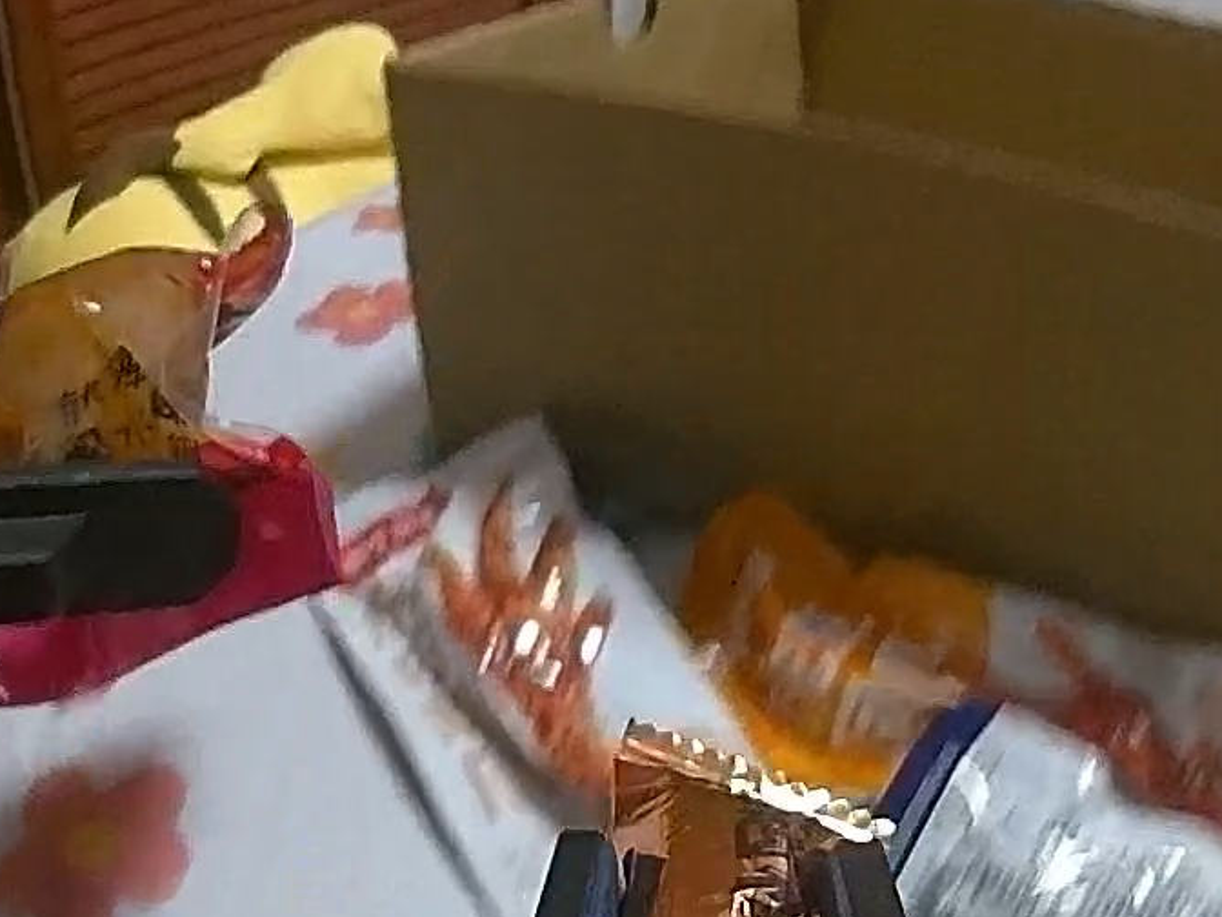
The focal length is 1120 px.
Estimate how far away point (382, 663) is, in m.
0.247
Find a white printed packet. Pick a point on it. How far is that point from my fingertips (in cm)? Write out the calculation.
Where the fingertips would meet: pixel (723, 885), depth ~ 12.9 cm
White printed packet: pixel (495, 623), depth ~ 24.1 cm
Forward = object depth - fingertip depth = 24.1 - 12.9 = 11.2 cm
Right of the fingertips ~ -4.9 cm
Down from the fingertips ~ -2.6 cm
Total distance = sqrt(forward**2 + right**2 + down**2) = sqrt(11.2**2 + (-4.9)**2 + (-2.6)**2) = 12.5 cm
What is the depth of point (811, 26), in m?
0.413
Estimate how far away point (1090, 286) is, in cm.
19.3
